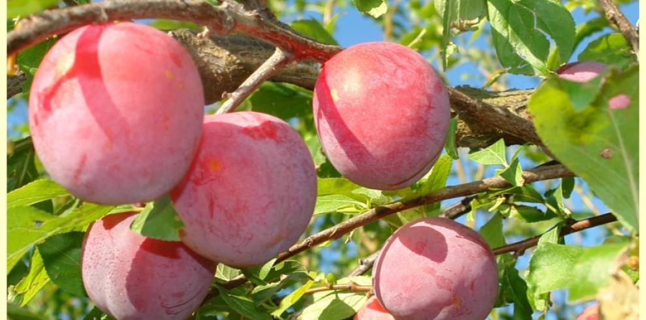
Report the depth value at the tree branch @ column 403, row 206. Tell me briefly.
435 mm.
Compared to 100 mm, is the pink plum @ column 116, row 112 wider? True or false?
False
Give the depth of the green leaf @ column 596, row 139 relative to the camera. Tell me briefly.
I'd estimate 316 mm.
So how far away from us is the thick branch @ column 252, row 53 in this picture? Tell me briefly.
434 mm, roughly.
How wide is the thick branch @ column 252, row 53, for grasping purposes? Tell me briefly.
Best guess: 18 mm.
